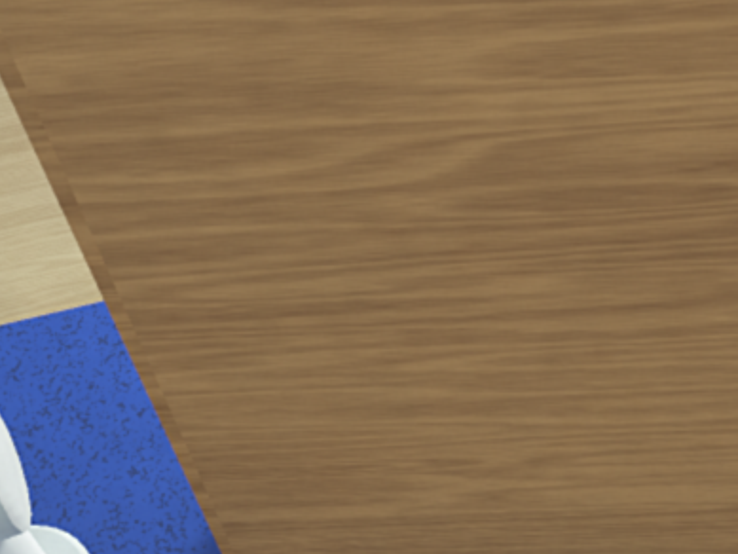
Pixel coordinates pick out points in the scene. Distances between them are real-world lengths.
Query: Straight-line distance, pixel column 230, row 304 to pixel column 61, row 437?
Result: A straight line from pixel column 230, row 304 to pixel column 61, row 437 would be 491mm long.
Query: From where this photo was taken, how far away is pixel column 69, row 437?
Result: The picture puts pixel column 69, row 437 at a depth of 911mm.
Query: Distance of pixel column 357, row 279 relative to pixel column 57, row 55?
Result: The actual distance between pixel column 57, row 55 and pixel column 357, row 279 is close to 141mm.
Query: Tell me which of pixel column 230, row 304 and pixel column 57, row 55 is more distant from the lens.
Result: From the camera's viewpoint, the farther of pixel column 230, row 304 and pixel column 57, row 55 is pixel column 230, row 304.
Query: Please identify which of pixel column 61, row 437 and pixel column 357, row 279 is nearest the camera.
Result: When pixel column 61, row 437 and pixel column 357, row 279 are compared by distance to the camera, the closer is pixel column 357, row 279.
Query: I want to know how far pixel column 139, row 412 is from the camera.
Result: From where the picture was taken, pixel column 139, row 412 is about 919mm away.
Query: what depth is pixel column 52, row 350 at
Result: The distance from the camera to pixel column 52, row 350 is 973mm.
